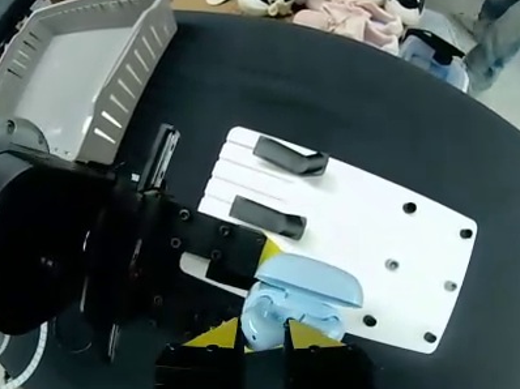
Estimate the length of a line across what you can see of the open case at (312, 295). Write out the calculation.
Real size ≈ 4.9 cm
Edges: (243, 305), (361, 288)
Apparent size = √((361 − 243)² + (305 − 288)²) = 119 px
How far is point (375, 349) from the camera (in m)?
0.256
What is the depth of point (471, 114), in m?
0.267
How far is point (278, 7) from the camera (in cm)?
52.9
